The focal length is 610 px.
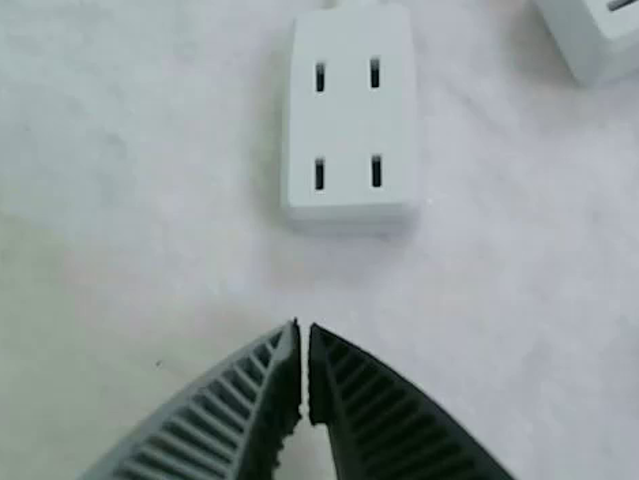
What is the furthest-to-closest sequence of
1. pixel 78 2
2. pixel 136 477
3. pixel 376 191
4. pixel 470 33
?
pixel 78 2 > pixel 470 33 > pixel 376 191 > pixel 136 477

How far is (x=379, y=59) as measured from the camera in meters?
0.13

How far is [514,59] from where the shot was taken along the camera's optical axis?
5.60 inches

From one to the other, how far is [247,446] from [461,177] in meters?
0.08

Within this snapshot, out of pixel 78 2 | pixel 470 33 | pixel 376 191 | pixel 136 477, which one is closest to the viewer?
pixel 136 477

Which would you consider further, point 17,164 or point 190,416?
point 17,164

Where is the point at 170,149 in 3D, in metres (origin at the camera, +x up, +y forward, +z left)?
(0.023, 0.157, 0.038)

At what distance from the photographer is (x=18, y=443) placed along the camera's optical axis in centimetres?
15.2

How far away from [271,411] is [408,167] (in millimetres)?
54

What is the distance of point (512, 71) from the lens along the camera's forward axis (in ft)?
0.47

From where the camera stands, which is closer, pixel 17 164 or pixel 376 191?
pixel 376 191

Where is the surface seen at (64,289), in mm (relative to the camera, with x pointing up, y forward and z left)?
(-12, 156, 63)

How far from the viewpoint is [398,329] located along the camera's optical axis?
0.14 metres

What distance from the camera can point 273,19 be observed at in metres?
0.16

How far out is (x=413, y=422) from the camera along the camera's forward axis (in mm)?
97

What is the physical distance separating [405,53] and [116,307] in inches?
3.57

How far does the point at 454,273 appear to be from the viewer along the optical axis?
0.14 meters

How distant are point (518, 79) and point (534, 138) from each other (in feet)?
0.05

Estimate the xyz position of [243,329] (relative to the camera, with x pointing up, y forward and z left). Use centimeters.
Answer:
(-2.1, 14.5, 1.8)

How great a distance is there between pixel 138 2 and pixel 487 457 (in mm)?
142

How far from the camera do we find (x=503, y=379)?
13.2cm

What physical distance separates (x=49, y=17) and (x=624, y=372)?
0.555 ft
